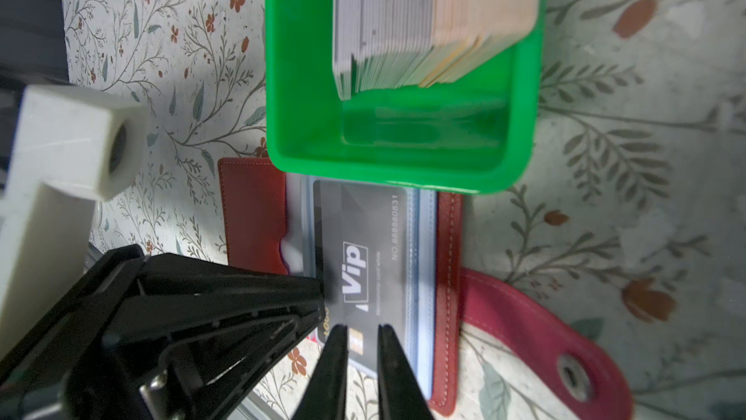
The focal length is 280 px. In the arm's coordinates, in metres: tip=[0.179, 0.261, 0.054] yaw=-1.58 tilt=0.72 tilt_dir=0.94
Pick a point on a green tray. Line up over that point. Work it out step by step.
Green tray: pixel (443, 136)
Where the gripper would land: (402, 301)
Offset right in the picture ≈ 0.013 m
Offset up in the picture ≈ 0.067 m
Picture right, in the arm's axes = (cos(yaw), sin(yaw)) = (cos(-1.58), sin(-1.58)) = (-0.009, -1.000)
Picture up, in the arm's axes = (-sin(yaw), cos(yaw)) = (1.000, -0.009)
Move = offset right · picture right + offset up · picture up = 0.013 · (-0.009, -1.000) + 0.067 · (1.000, -0.009) = (0.067, -0.014) m
Goal = tip + move = (0.179, 0.261) + (0.067, -0.014) = (0.246, 0.247) m
Length of the move = √(0.067² + (-0.014)²) = 0.068 m
Lined up before moving (within 0.02 m)? 0.068 ≥ 0.02, so no
